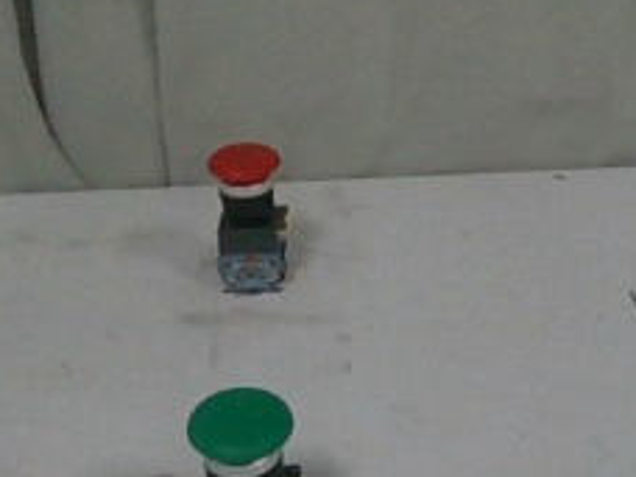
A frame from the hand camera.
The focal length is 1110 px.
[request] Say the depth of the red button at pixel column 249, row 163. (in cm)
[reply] 58.3 centimetres
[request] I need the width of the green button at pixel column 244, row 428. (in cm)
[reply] 3.7 centimetres
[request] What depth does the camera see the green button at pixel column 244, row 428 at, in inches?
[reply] 15.6 inches
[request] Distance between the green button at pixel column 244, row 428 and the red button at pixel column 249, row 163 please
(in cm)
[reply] 21.6 centimetres
